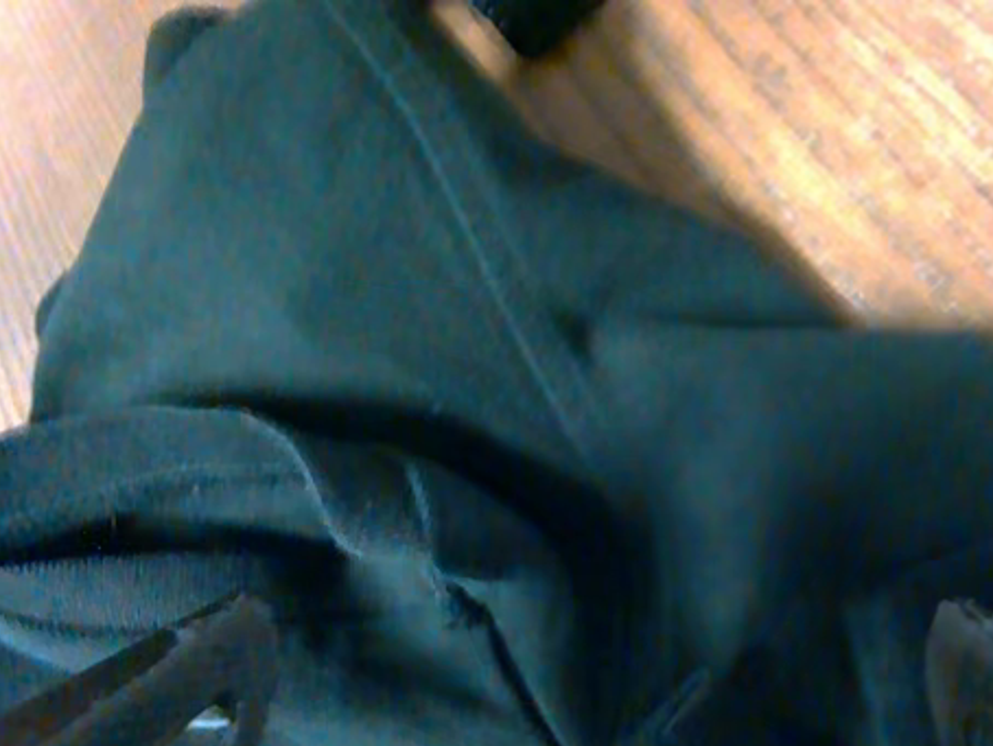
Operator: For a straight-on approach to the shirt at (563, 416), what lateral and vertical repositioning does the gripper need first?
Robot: 0.3 inches left; 0.5 inches up
